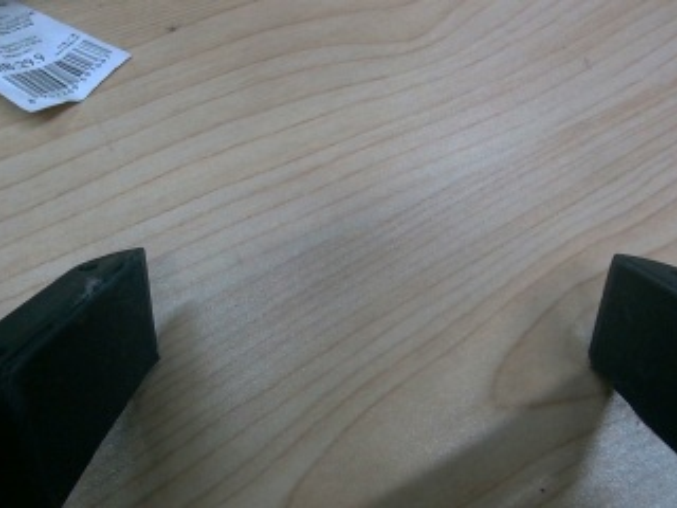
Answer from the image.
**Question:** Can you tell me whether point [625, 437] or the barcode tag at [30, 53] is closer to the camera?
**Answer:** Point [625, 437]

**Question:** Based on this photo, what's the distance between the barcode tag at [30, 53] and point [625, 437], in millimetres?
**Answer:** About 176 mm

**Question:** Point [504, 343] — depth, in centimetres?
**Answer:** About 9.8 cm

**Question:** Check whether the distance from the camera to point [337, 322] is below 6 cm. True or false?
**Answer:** False

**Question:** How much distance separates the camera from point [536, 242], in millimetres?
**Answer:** About 109 mm

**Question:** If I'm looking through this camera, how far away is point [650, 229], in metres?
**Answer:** About 0.111 m

